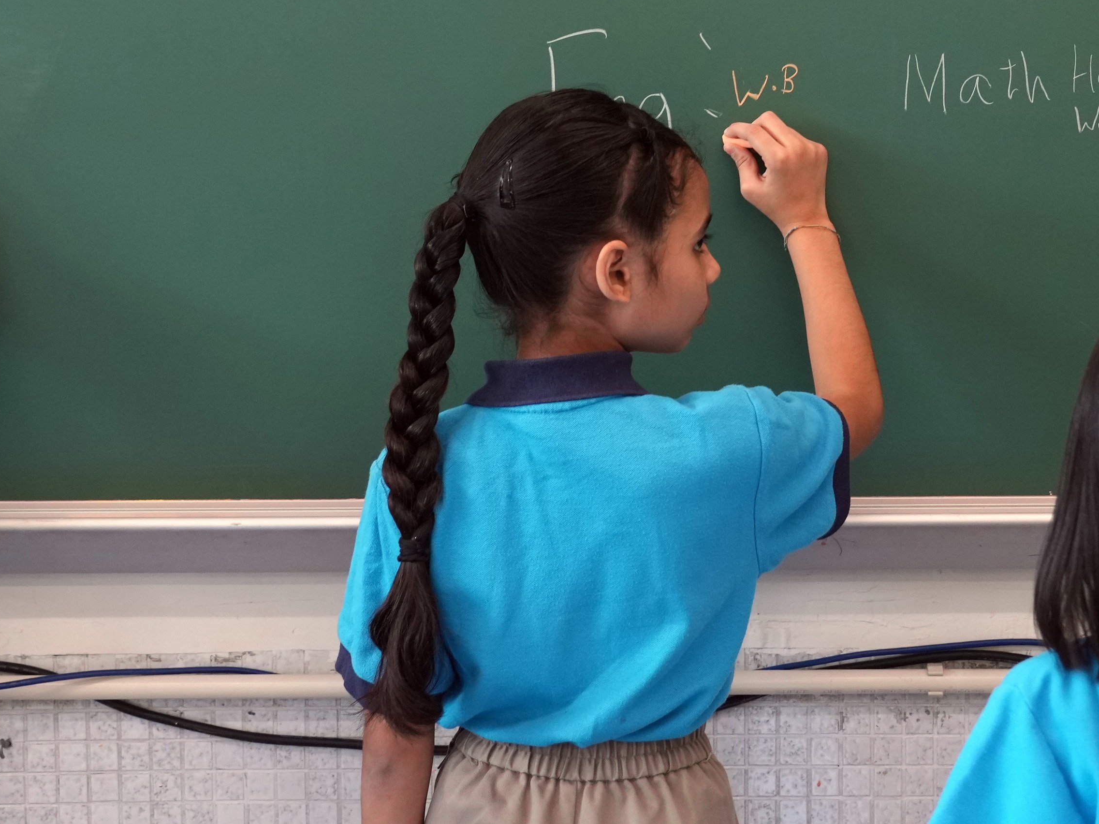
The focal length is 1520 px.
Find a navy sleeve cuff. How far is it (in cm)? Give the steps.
Position in the image: (841, 480)
Endpoints: (839, 529), (841, 410)
Size in pixels = √((841 − 839)² + (529 − 410)²) = 119 px
Real size ≈ 9.4 cm
Distance from the camera = focal length × real size ÷ size in pixels = 1520 × 9.4 ÷ 119 = 120.1 cm
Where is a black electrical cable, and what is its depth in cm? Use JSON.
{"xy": [348, 741], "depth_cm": 148.1}
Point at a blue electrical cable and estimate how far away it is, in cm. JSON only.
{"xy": [51, 679], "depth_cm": 144.5}
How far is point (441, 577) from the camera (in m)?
1.13
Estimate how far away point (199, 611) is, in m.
1.47
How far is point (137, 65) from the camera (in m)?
1.38
